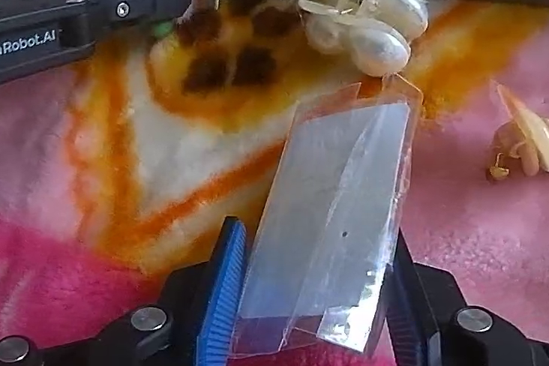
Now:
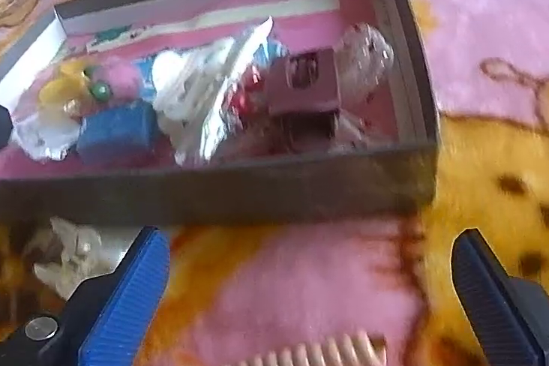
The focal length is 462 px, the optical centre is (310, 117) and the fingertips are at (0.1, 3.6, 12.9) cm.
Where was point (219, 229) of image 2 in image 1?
[498, 6]
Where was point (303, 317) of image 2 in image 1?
out of view
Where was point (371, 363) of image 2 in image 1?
out of view
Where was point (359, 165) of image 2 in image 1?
out of view
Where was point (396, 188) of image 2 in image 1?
out of view
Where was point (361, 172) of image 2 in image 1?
out of view
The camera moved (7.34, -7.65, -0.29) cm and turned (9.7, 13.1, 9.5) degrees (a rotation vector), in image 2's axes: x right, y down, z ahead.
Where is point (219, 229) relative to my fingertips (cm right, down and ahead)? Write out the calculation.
Match in image 1: (498, 6)
Lens distortion: too large to triangulate
Depth ~ 20.4 cm
Right of the camera ~ -4.2 cm
Down from the camera ~ 5.1 cm
Offset = (right, down, depth) - fingertips = (-4.2, 5.1, 20.4) - (0.1, 3.6, 12.9) = (-4.3, 1.5, 7.5) cm
If I closed now, would that point be between the fingertips? no
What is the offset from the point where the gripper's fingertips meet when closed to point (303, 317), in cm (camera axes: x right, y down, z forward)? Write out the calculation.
Match in image 1: out of view, so can't triangulate
Depth ~ 16.7 cm
Right of the camera ~ -0.3 cm
Down from the camera ~ 7.7 cm
Offset = (right, down, depth) - fingertips = (-0.3, 7.7, 16.7) - (0.1, 3.6, 12.9) = (-0.4, 4.1, 3.8) cm
If I closed now, would that point be between the fingertips? no
